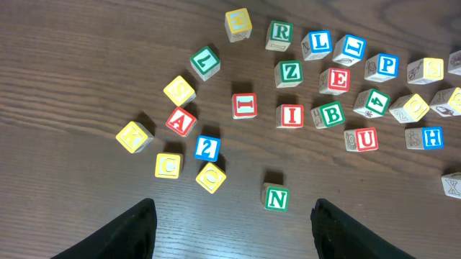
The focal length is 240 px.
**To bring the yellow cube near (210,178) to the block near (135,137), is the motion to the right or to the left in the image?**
left

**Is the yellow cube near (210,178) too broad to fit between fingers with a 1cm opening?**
Yes.

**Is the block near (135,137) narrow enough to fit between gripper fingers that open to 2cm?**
No.

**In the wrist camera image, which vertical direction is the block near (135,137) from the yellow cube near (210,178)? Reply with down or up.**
up

